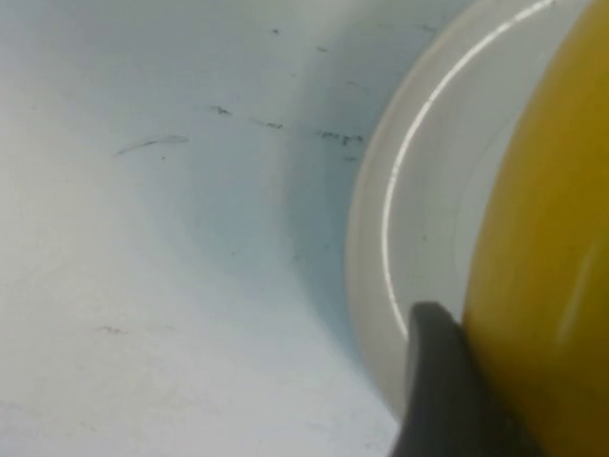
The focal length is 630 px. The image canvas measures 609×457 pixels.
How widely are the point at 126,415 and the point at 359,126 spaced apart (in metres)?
0.133

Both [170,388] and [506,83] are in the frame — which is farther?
[170,388]

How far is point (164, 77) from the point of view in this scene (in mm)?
195

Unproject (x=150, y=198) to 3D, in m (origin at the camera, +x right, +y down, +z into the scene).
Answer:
(-0.050, -0.010, 0.206)

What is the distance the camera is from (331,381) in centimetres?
22.1

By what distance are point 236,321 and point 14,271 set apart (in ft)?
0.253

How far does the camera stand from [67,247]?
0.694 feet

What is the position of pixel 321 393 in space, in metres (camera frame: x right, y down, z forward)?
(0.006, 0.059, 0.223)

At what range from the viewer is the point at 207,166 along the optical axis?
0.202 meters

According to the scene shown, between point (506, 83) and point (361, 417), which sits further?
point (361, 417)

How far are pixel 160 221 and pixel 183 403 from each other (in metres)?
0.068

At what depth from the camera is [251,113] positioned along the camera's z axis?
0.646ft

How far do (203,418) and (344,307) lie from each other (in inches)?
2.63

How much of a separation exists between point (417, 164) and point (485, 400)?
5.00 inches

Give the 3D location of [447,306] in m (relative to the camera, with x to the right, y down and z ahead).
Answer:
(0.048, 0.026, 0.213)

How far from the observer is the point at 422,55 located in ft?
0.607

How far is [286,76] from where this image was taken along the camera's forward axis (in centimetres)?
19.3

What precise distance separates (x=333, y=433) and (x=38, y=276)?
0.117 meters

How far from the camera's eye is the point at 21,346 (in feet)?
0.730

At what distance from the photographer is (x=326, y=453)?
0.756 ft
